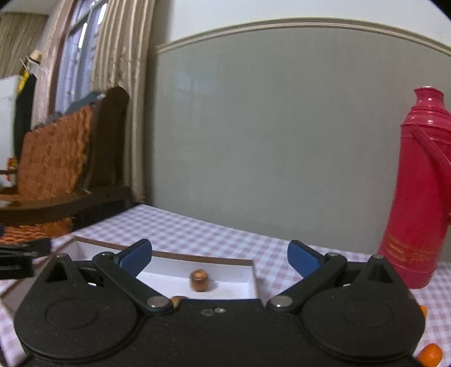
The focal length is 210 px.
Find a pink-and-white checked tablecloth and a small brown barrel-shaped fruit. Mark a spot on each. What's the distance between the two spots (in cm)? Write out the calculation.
Pink-and-white checked tablecloth: at (197, 234), depth ≈ 48.8 cm
Small brown barrel-shaped fruit: at (199, 280), depth ≈ 28.5 cm
Difference in the image plane ≈ 3.6 cm
Depth difference = 48.8 − 28.5 = 20.3 cm
Straight-line distance = √(difference in the image plane² + depth difference²) = √(3.6² + 20.3²) = 20.6 cm
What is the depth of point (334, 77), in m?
0.381
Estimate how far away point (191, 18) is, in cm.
54.1
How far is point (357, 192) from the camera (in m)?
0.409
